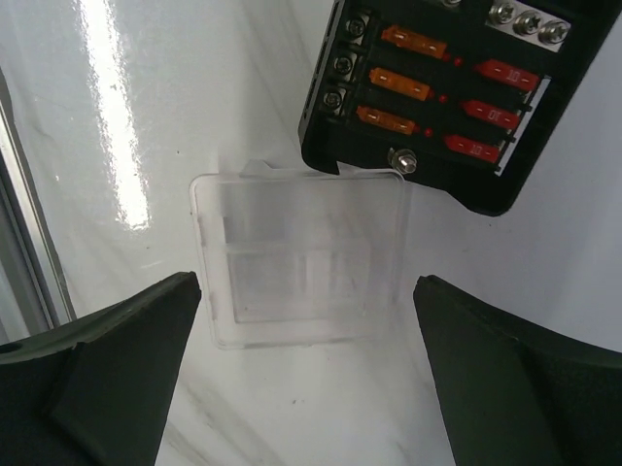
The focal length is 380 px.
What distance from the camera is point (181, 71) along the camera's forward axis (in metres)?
0.15

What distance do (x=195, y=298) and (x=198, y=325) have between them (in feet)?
0.19

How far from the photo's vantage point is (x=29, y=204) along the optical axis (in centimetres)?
16.5

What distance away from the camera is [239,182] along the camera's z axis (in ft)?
0.55

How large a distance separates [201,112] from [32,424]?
0.12 meters

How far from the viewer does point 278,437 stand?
0.25 m

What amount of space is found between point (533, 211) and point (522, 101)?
0.08m

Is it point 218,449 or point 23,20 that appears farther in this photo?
point 218,449

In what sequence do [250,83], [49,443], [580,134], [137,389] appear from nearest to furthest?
1. [49,443]
2. [137,389]
3. [250,83]
4. [580,134]

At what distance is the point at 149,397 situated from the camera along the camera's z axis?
0.11m

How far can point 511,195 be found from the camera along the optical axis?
144 millimetres

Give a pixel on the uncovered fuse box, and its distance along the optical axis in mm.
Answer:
[457, 97], 130 mm

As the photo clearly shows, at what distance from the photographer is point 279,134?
16.0cm

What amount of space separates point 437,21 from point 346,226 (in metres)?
0.09

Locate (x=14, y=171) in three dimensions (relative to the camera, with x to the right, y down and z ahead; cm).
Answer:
(-12.6, -2.7, 15.8)

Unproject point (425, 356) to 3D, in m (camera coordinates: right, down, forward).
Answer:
(0.066, 0.072, 0.226)

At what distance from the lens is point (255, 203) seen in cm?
17.3

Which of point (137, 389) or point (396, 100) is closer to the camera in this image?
point (137, 389)
